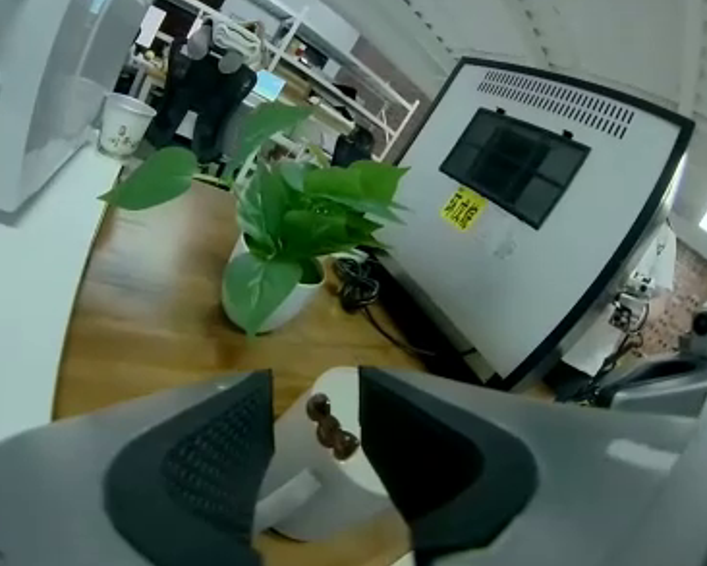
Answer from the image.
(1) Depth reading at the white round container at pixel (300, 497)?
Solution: About 0.131m.
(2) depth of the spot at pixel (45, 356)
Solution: About 0.114m.
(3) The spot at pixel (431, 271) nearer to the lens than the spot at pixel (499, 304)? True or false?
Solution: False.
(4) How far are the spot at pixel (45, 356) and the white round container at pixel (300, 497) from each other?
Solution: About 0.162m.
